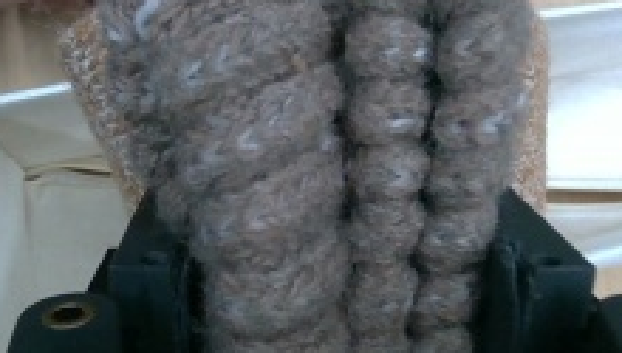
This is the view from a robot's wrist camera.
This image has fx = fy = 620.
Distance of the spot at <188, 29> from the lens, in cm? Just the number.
7.6
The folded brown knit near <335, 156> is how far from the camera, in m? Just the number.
0.081
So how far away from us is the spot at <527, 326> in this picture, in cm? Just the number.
7.7
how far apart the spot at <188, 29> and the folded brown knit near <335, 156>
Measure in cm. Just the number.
2.5
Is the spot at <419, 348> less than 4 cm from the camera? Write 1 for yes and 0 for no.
0
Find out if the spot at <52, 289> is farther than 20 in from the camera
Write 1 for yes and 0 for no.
0
